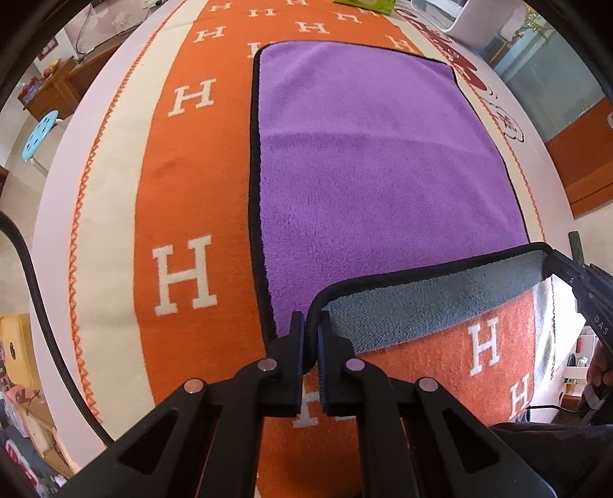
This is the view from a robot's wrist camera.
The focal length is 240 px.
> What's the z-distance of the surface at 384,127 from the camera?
6.9 inches
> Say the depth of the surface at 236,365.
5.2 inches
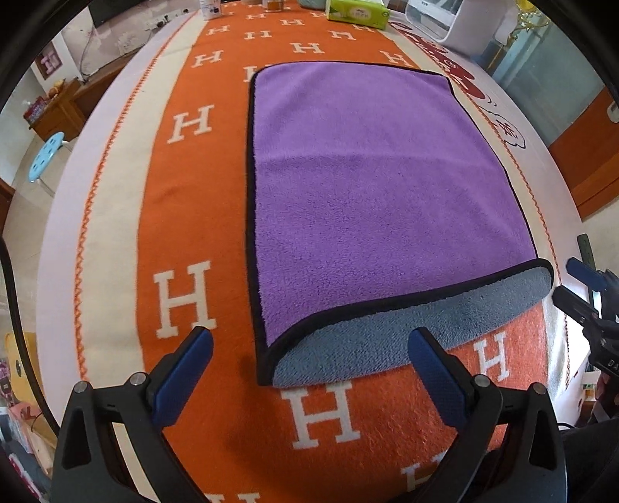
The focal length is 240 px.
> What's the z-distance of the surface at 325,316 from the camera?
4.9 inches
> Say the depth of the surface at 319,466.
4.6 inches
